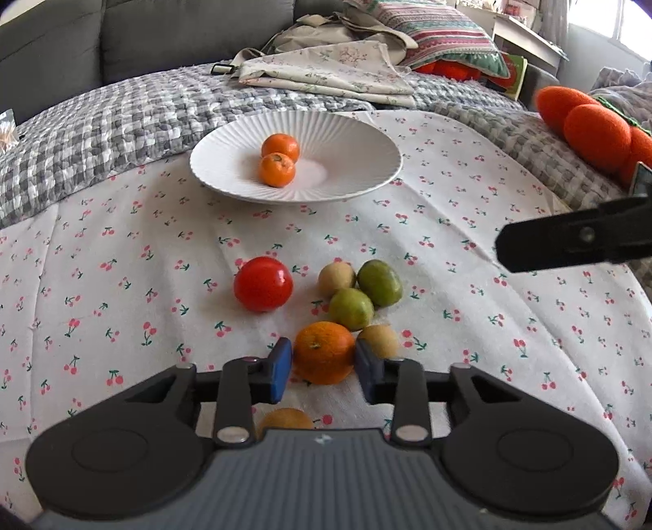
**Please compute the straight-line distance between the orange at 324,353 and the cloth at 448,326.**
About 108 millimetres.

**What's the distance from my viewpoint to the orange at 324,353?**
About 142 millimetres.

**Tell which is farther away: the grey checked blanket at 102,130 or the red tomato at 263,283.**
The grey checked blanket.

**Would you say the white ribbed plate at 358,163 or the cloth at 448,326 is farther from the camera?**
The white ribbed plate.

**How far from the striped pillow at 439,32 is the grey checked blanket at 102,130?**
About 727 millimetres.

